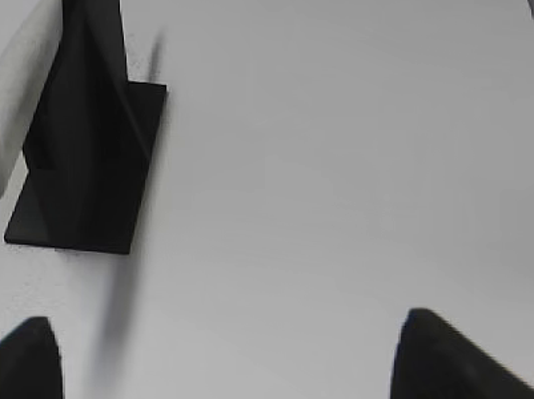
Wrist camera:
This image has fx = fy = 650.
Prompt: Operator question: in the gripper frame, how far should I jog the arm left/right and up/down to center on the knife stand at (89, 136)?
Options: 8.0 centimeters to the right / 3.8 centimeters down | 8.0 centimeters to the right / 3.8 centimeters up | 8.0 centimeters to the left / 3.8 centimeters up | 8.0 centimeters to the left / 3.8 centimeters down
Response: 8.0 centimeters to the left / 3.8 centimeters down

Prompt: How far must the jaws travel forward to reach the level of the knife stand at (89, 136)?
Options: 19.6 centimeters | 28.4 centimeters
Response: 28.4 centimeters

